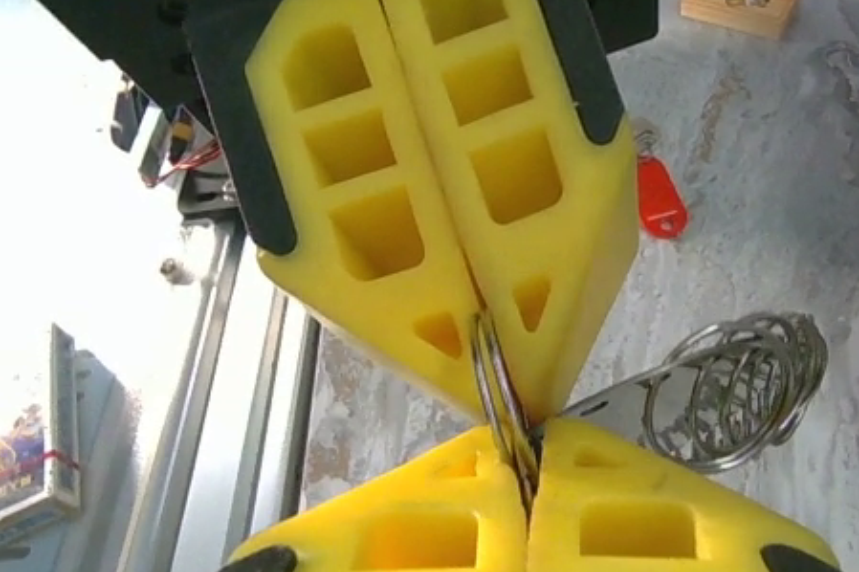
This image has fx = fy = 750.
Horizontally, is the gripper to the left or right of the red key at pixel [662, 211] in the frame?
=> left
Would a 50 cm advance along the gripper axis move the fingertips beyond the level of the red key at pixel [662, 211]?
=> yes
